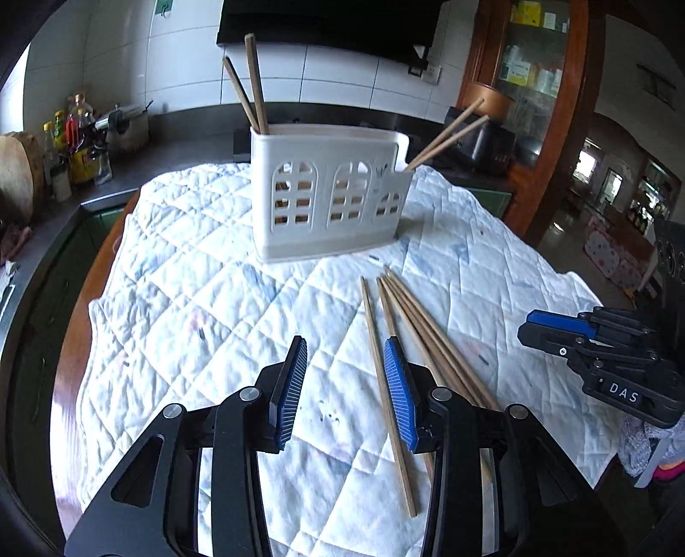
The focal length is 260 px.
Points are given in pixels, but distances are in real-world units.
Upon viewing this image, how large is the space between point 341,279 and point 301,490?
0.695ft

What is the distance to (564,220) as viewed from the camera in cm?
310.6

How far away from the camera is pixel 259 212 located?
25.3 centimetres

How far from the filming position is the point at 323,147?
222 mm

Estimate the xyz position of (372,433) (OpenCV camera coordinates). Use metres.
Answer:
(0.020, 0.115, 0.170)

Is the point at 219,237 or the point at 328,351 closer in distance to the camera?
the point at 328,351

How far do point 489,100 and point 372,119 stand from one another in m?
0.538

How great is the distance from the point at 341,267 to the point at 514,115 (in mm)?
1282

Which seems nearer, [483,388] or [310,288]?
[483,388]

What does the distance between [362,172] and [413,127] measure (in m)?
1.130

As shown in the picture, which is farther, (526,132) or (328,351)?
(526,132)

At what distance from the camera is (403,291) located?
285 millimetres

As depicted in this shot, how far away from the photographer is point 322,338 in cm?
22.9

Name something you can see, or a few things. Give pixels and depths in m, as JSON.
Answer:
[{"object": "white utensil holder", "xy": [330, 240], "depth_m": 0.306}, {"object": "white quilted cloth", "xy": [193, 279], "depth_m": 0.255}]

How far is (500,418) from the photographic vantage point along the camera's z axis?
0.219 ft

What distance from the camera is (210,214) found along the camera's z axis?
355mm

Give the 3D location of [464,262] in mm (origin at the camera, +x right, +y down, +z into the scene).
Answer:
(175, -23, 361)

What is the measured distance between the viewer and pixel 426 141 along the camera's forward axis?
1.159 m
